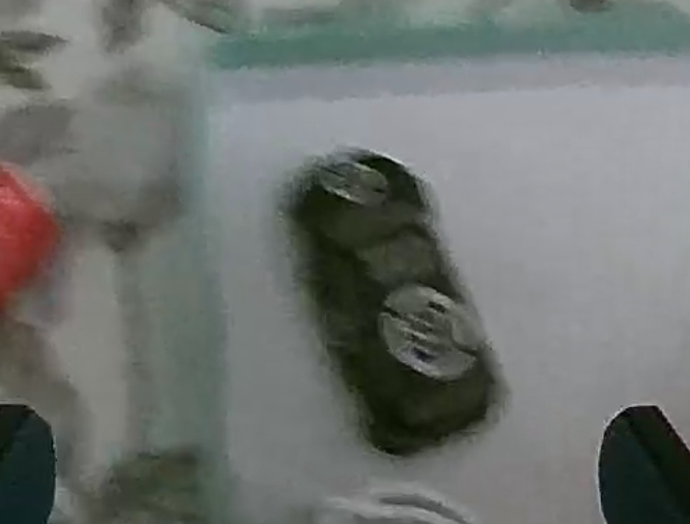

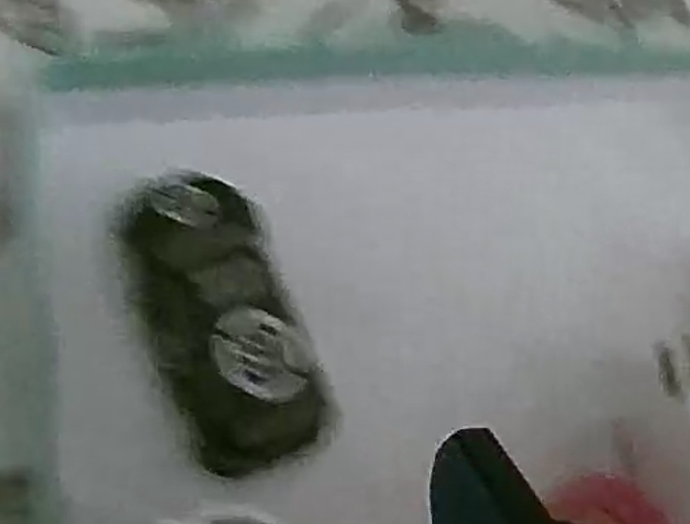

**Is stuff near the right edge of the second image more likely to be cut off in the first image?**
yes

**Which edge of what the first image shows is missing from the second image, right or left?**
left

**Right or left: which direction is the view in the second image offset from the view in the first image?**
right

